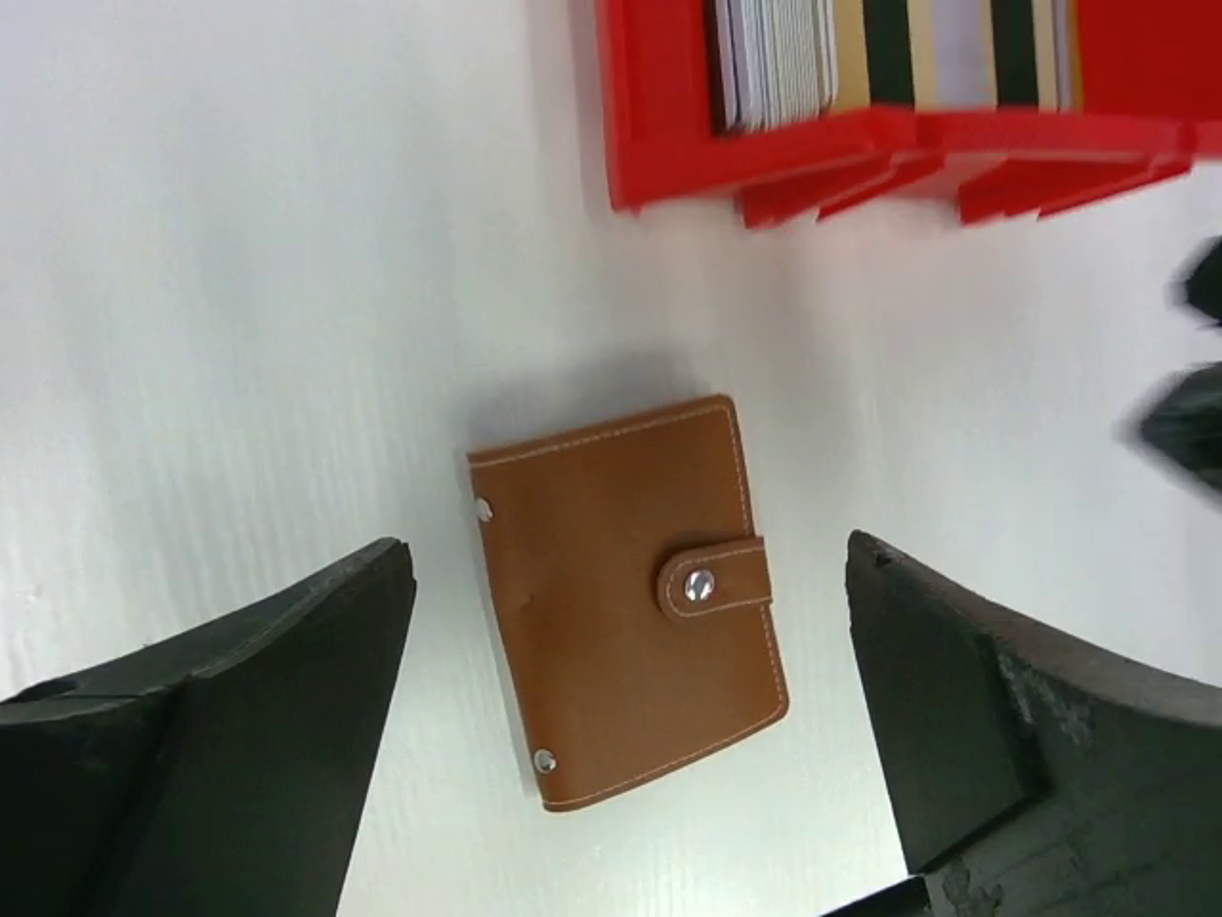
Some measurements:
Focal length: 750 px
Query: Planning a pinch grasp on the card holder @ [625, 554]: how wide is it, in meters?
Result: 0.082 meters
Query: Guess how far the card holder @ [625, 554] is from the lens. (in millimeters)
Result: 212 millimeters
